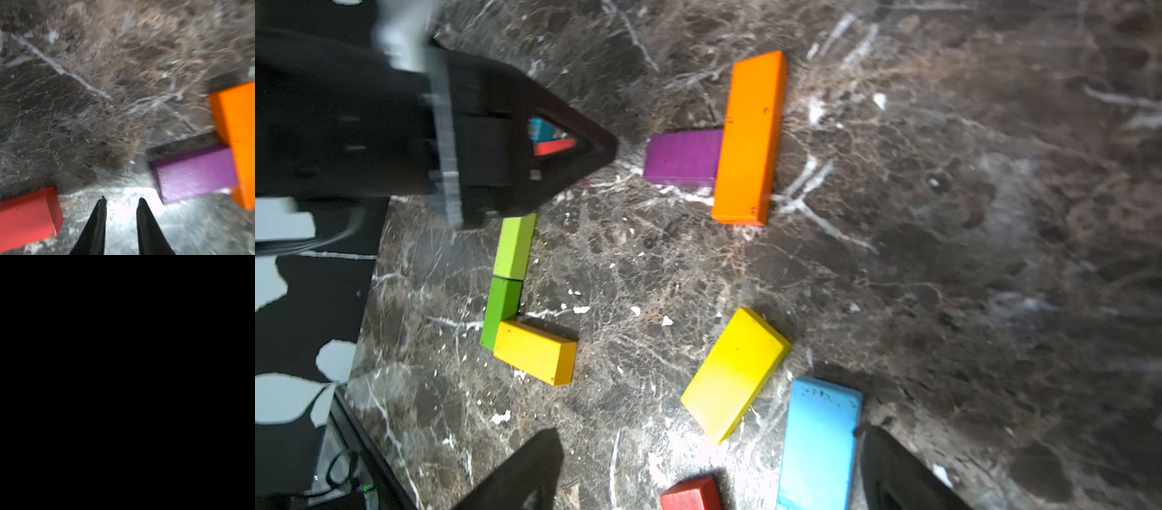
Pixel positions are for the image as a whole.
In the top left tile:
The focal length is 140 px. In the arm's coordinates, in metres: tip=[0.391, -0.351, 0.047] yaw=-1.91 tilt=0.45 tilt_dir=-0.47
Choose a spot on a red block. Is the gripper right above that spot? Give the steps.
Red block: pixel (11, 221)
Going straight down, the gripper lands at: (117, 188)
Gap right in the picture ≈ -0.077 m
Gap up in the picture ≈ -0.014 m
Picture right, in the arm's axes = (cos(yaw), sin(yaw)) = (cos(-1.91), sin(-1.91)) = (-0.333, -0.943)
Picture up, in the arm's axes = (-sin(yaw), cos(yaw)) = (0.943, -0.333)
Move = gap right * picture right + gap up * picture up = -0.077 * (-0.333, -0.943) + (-0.014) * (0.943, -0.333) = (0.012, 0.077) m
Target = tip + move = (0.391, -0.351) + (0.012, 0.077) = (0.403, -0.274) m
Length of the move = sqrt(0.012^2 + 0.077^2) = 0.078 m
Lined up (within 0.02 m)? 0.078 >= 0.02, so no
